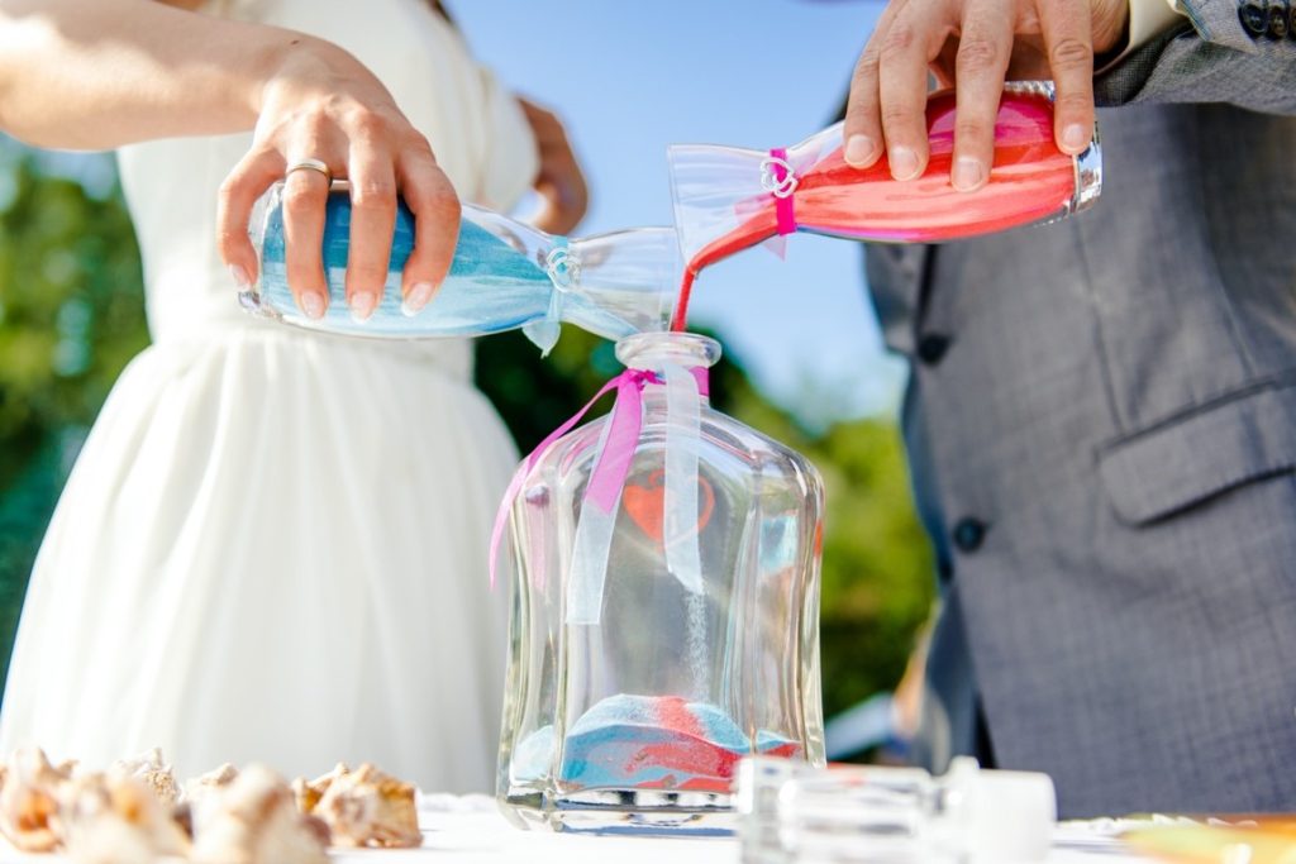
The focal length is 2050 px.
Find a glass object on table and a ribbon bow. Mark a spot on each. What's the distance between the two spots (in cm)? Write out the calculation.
Glass object on table: at (660, 612), depth: about 87.2 cm
Ribbon bow: at (614, 483), depth: about 86.2 cm
Offset in the image plane: about 5.9 cm
Depth offset = 87.2 - 86.2 = 1.0 cm
Distance = sqrt(offset in the image plane^2 + depth offset^2) = sqrt(5.9^2 + 1.0^2) = 6.0 cm
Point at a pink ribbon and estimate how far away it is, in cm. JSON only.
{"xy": [609, 454], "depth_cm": 86.6}
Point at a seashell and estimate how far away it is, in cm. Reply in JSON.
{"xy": [370, 810], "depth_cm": 78.4}
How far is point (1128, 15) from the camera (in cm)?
100.9
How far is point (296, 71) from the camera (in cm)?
95.3
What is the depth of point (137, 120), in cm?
103.8
